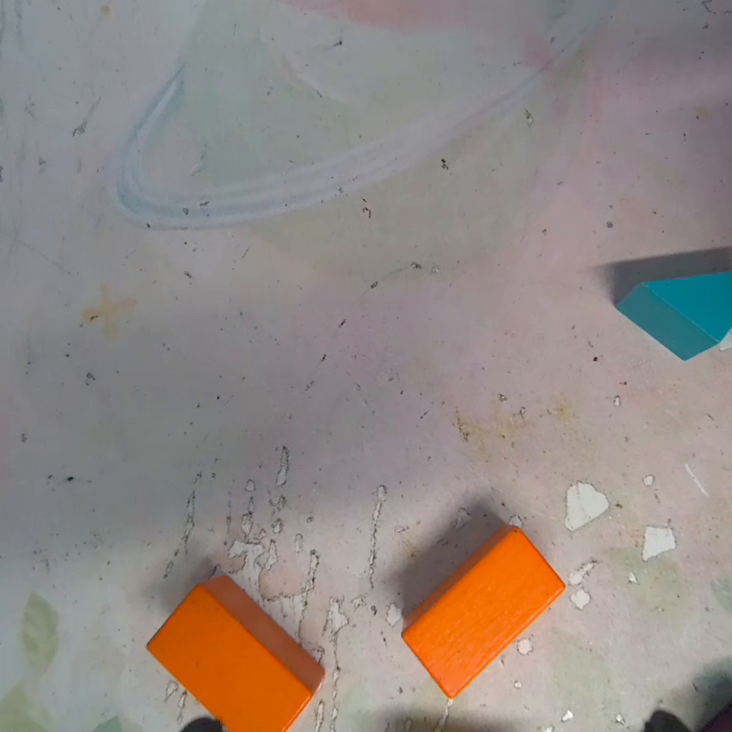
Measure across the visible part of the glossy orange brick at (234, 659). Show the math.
Real span ≈ 5.8 cm
Edges: (179, 606), (295, 718)
Apparent span = sqrt((295 - 179)^2 + (718 - 606)^2) = 161 px
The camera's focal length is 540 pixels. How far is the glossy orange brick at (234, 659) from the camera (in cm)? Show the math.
Distance = focal length * real span / apparent span = 540 * 5.8 / 161 = 19.5 cm
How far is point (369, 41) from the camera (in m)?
0.265
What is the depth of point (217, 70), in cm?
26.3
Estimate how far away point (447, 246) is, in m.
0.252
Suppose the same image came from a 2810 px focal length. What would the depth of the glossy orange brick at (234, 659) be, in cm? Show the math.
Distance = focal length * real span / apparent span = 2810 * 5.8 / 161 = 101.2 cm
